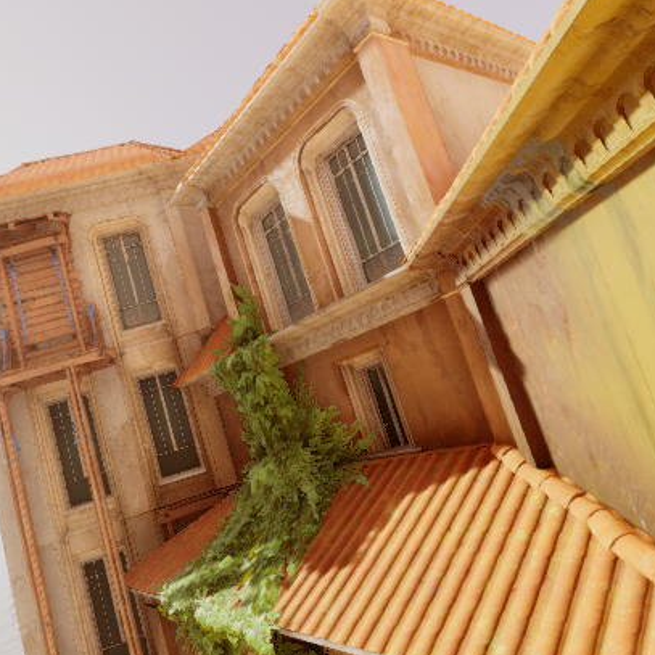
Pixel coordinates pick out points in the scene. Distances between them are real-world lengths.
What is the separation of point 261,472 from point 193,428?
11.4ft

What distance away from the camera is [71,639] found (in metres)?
10.9

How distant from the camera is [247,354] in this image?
10.0 metres

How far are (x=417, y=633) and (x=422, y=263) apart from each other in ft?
13.4

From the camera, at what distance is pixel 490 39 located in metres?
9.48

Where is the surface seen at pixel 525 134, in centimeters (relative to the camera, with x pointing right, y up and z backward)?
(130, 129, -360)

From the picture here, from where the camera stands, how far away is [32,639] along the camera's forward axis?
10.7m

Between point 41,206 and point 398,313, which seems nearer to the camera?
point 398,313

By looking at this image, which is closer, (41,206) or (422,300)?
(422,300)

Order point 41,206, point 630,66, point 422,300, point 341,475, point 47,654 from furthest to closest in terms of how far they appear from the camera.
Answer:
1. point 41,206
2. point 47,654
3. point 341,475
4. point 422,300
5. point 630,66

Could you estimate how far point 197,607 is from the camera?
7841 mm

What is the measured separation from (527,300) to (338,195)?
4631mm

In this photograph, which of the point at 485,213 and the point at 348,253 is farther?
the point at 348,253

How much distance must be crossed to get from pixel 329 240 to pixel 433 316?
7.90 ft

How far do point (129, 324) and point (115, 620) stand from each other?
7057 millimetres

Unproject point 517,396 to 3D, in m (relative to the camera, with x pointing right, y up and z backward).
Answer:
(2.13, -0.79, -6.12)

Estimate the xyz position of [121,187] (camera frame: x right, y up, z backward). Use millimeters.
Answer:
(-5422, 3671, -12991)

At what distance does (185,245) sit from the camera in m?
13.0

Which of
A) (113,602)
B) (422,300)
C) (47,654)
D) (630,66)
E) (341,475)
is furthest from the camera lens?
(113,602)

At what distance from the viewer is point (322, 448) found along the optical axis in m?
9.49

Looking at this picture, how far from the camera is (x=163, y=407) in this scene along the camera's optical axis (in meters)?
12.7

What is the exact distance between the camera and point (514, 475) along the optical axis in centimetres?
630

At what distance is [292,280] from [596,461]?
6595 mm
